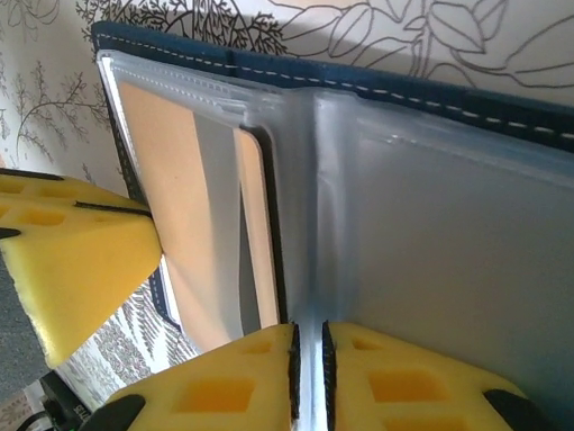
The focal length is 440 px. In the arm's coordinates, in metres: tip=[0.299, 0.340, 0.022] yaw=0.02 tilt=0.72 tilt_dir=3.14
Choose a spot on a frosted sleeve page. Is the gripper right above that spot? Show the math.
Frosted sleeve page: at (483, 242)
Where the gripper would land: (312, 342)
Error right in the picture ≈ 0.031 m
Error up in the picture ≈ 0.035 m
Picture right, in the arm's axes = (cos(yaw), sin(yaw)) = (cos(0.02), sin(0.02)) = (1.000, 0.020)
Picture up, in the arm's axes = (-sin(yaw), cos(yaw)) = (-0.020, 1.000)
Move = error right * picture right + error up * picture up = 0.031 * (1.000, 0.020) + 0.035 * (-0.020, 1.000) = (0.030, 0.036) m
Goal = tip + move = (0.299, 0.340) + (0.030, 0.036) = (0.329, 0.376) m
Length of the move = sqrt(0.030^2 + 0.036^2) = 0.047 m
Lined up (within 0.02 m)? 0.047 >= 0.02, so no
